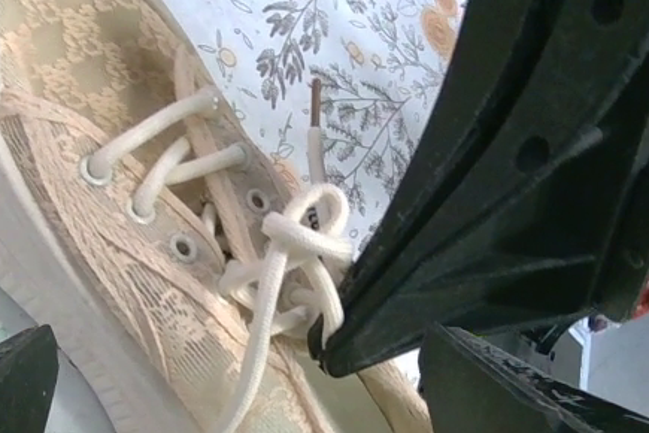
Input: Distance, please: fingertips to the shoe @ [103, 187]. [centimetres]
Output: 5.6 centimeters.
